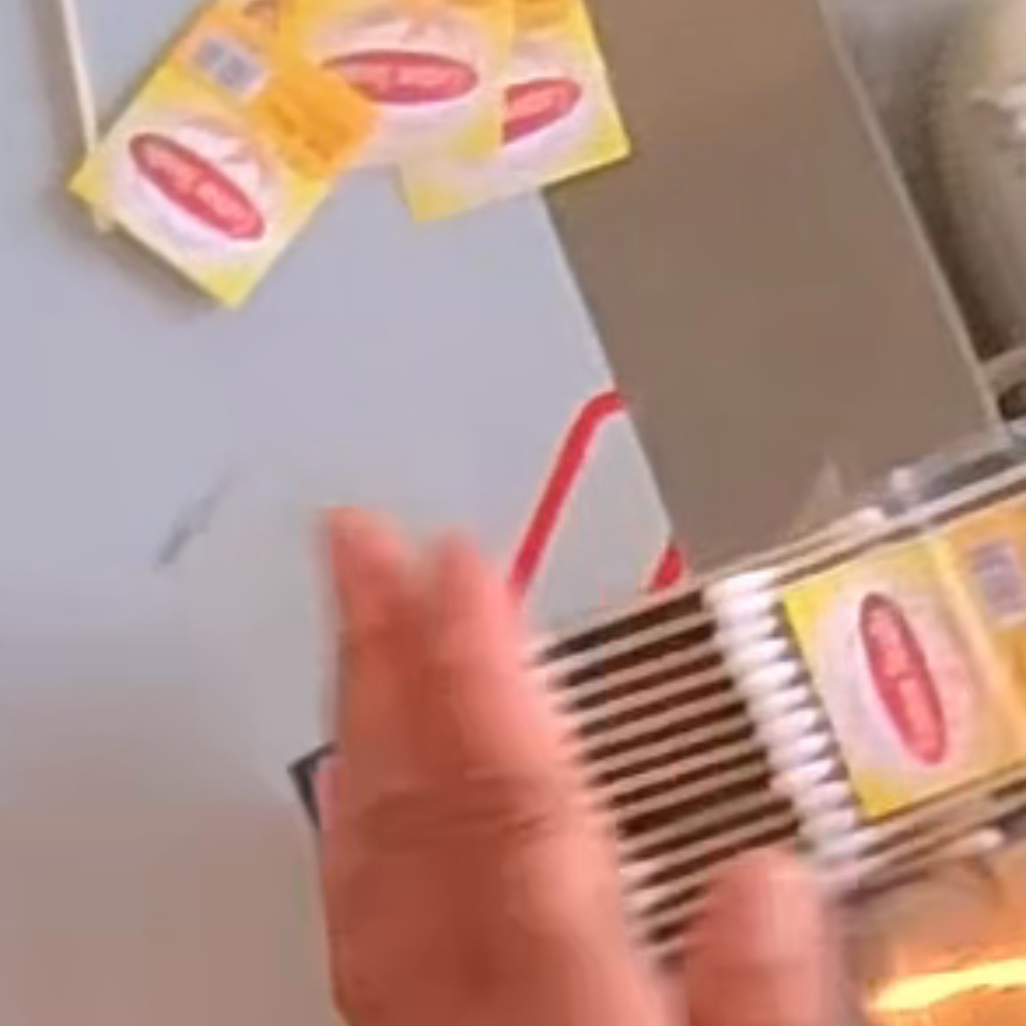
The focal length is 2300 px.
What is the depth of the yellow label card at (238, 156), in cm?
40.5
